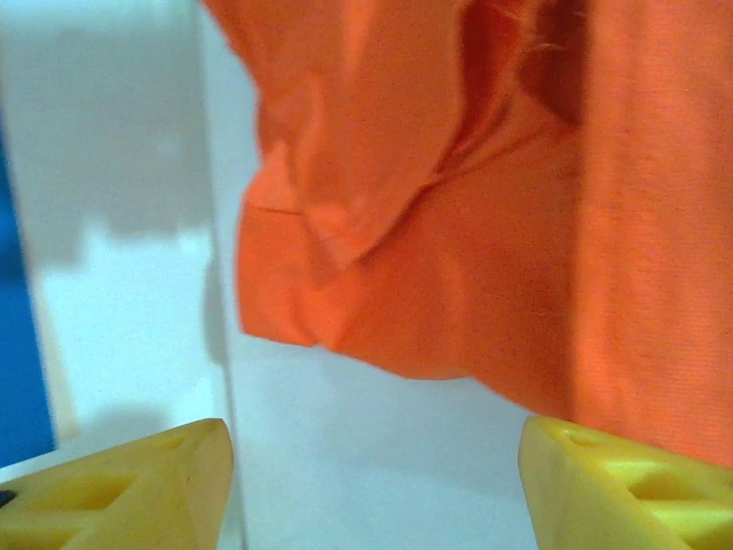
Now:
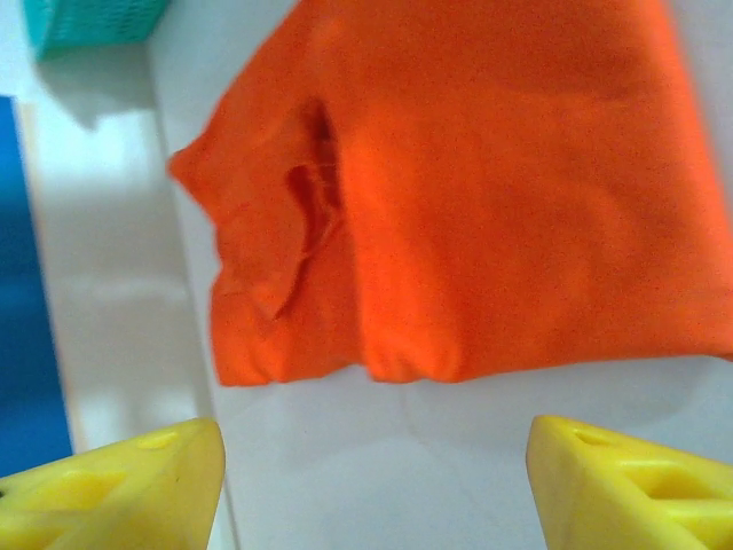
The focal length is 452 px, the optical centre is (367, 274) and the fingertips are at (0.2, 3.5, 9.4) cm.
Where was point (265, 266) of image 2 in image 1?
[342, 178]
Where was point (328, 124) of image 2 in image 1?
out of view
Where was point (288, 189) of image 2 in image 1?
[449, 44]
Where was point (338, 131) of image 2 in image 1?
out of view
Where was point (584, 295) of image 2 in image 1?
out of view
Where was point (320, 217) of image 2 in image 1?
[495, 111]
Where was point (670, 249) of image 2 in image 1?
out of view
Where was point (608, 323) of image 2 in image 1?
out of view
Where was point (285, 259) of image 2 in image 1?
[391, 176]
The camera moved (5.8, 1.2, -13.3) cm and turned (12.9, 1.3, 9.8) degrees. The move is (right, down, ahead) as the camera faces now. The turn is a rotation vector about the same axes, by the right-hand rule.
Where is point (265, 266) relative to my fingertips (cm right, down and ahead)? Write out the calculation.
Match in image 1: (342, 178)
Lens distortion: small
With the camera's turn undone = (342, 178) rotated by (-12.9, -1.3, -9.8) degrees = (325, 287)
Disparity in x = 325 − 265 = 60 px
Pixels from centre = 325 − 367 = -42 px
Depth = (focal length × move right − pixels from centre × move ahead) ÷ disparity = (452 × 5.8 − (-42) × (-13.3)) ÷ 60 = (2621.6 − 558.6) ÷ 60 = 2063 ÷ 60 = 34.4 cm
Right of the camera = (x − centre x) × depth ÷ focal length = (265 − 367) × 34.4 ÷ 452 = -7.8 cm
Down from the camera = (y − centre y) × depth ÷ focal length = (266 − 274) × 34.4 ÷ 452 = -0.6 cm
From the fingertips = (right, down, depth) − fingertips = (-7.8, -0.6, 34.4) − (0.2, 3.5, 9.4) = (-8.0, -4.1, 25.0) cm
Between the fingers? no
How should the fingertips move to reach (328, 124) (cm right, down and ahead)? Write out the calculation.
Match in image 1: out of view, so can't triangulate
Estimated depth ≈ 26.8 cm
Right of the camera = (x − centre x) × depth ÷ focal length = (328 − 367) × 26.8 ÷ 452 = -2.3 cm
Down from the camera = (y − centre y) × depth ÷ focal length = (124 − 274) × 26.8 ÷ 452 = -8.9 cm
From the fingertips = (right, down, depth) − fingertips = (-2.3, -8.9, 26.8) − (0.2, 3.5, 9.4) = (-2.5, -12.4, 17.4) cm
Between the fingers? no
